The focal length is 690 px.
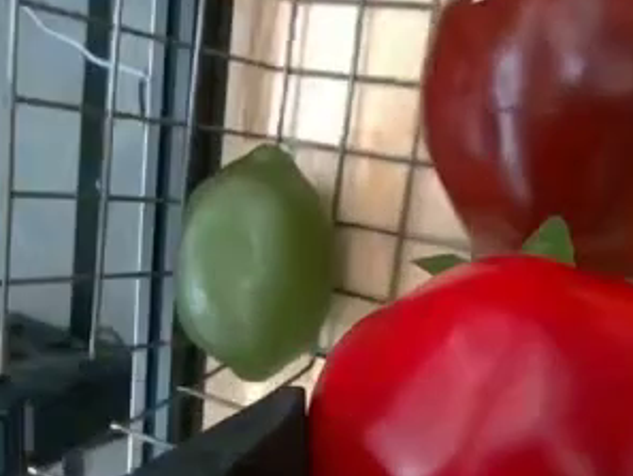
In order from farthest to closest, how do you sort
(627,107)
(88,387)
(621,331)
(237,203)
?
(88,387)
(237,203)
(627,107)
(621,331)

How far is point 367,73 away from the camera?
0.814 ft

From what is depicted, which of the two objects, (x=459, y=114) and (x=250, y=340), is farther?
(x=250, y=340)

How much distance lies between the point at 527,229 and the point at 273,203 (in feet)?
0.308

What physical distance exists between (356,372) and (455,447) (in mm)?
19

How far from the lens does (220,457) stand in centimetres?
8.1

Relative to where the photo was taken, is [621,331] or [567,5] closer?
[621,331]

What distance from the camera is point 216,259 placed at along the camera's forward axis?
0.226 meters

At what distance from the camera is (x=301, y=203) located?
22.8 centimetres

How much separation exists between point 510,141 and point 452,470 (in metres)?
0.087

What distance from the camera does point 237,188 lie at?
0.745 feet

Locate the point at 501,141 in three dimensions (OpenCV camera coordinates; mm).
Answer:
(41, -21, 149)

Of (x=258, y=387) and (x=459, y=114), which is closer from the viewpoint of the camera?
(x=459, y=114)

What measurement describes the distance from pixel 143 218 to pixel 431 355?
0.215m

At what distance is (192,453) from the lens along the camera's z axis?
83 millimetres

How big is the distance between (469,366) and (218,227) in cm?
15.2

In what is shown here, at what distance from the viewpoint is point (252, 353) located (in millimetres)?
228

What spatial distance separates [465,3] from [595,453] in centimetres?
11.2

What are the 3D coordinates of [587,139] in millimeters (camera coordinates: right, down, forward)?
(57, -21, 141)

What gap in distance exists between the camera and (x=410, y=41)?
0.781 ft

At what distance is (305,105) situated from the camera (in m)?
0.263

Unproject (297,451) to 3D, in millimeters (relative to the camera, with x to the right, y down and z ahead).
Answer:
(-3, 30, 97)

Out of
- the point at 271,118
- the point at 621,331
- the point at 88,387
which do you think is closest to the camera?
the point at 621,331
